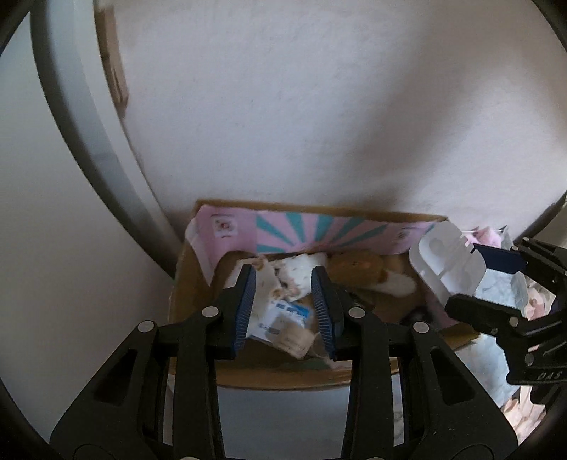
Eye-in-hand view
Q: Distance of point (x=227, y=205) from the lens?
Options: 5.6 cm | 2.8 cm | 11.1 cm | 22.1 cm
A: 22.1 cm
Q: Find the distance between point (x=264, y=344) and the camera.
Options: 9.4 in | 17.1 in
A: 9.4 in
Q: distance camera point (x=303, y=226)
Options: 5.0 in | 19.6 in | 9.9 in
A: 9.9 in
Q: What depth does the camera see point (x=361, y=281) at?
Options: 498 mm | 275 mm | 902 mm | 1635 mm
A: 275 mm
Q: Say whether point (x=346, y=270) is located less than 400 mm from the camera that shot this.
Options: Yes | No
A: Yes
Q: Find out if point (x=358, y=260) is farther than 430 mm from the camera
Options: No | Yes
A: No
